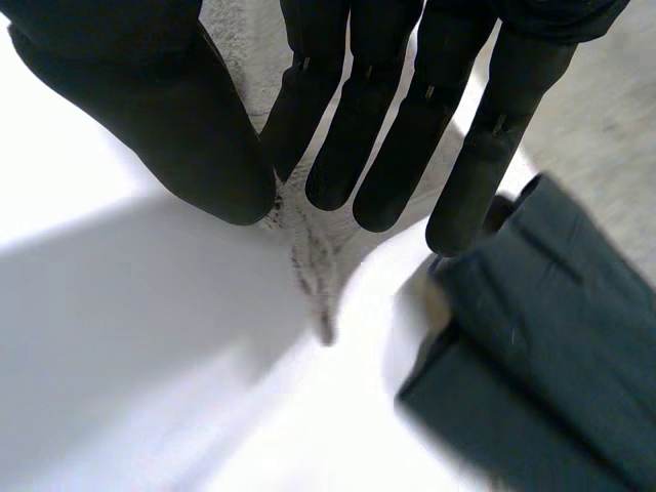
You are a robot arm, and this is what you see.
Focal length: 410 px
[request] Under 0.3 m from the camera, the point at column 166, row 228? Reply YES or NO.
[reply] YES.
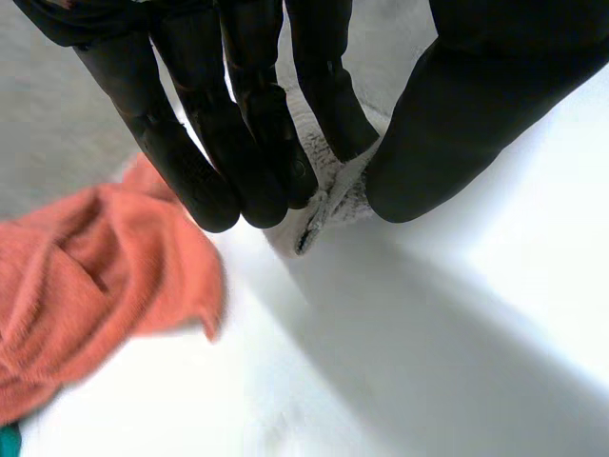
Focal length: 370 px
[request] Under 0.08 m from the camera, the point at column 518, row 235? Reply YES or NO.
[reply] NO.
